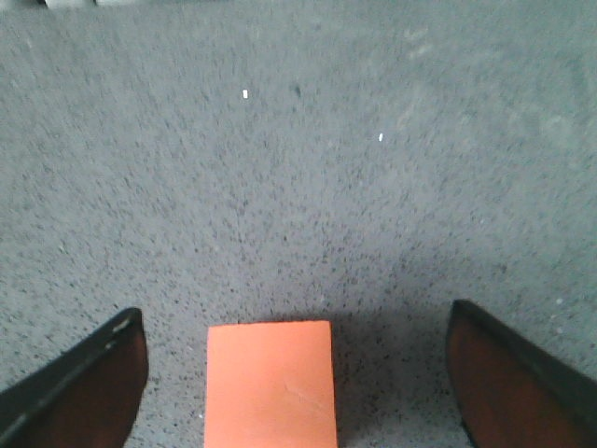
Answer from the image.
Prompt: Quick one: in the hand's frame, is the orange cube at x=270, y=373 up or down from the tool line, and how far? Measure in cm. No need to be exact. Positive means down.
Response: 7

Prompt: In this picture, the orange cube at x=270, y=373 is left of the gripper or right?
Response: left

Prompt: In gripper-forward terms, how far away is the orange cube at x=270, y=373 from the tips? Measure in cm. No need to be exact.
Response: 8

